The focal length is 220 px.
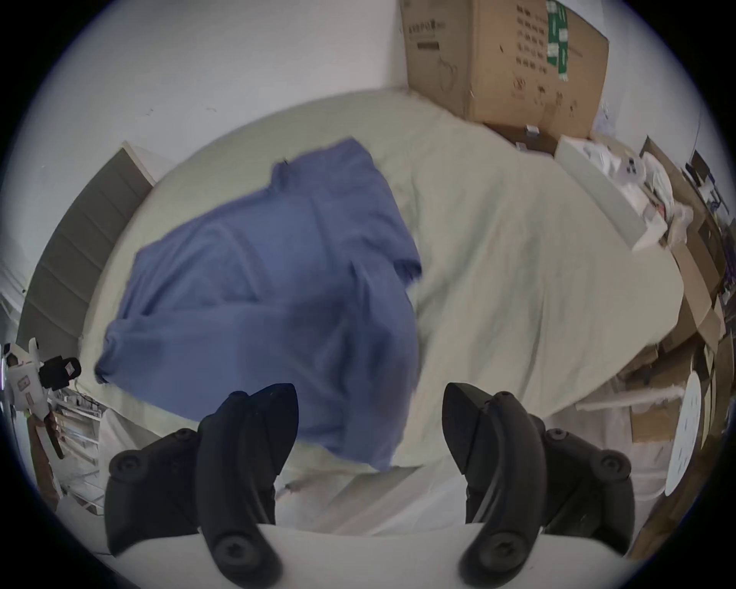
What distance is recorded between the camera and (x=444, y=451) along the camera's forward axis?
0.476ft

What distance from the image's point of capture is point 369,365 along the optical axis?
0.19 m

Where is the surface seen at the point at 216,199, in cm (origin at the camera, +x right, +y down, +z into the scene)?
(-32.7, -20.5, 36.8)

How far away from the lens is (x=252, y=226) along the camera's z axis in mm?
299

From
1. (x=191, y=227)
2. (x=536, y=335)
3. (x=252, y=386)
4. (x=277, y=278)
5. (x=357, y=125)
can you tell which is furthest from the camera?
(x=357, y=125)

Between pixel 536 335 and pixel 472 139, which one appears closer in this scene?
pixel 536 335

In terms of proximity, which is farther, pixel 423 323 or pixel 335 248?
pixel 335 248

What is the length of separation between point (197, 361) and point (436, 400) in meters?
0.29

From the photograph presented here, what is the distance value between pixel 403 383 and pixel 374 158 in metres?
0.35

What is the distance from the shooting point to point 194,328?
237mm

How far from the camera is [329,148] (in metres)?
0.35

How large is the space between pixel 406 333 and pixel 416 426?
8.2cm

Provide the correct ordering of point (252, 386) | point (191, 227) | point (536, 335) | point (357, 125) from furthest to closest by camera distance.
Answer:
point (357, 125) → point (191, 227) → point (252, 386) → point (536, 335)

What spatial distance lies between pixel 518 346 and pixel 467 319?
0.06 m

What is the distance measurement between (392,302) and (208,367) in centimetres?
23.9

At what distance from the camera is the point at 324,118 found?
1.649 ft

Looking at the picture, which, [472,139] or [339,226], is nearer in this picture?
[339,226]

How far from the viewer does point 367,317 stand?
20.9cm

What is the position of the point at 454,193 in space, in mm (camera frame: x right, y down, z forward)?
(122, -143, 270)

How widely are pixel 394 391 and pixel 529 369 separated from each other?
0.13 meters

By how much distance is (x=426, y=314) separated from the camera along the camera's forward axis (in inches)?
7.77

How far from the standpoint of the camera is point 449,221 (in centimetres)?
24.6

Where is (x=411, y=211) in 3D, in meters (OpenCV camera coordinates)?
(0.055, -0.105, 0.260)
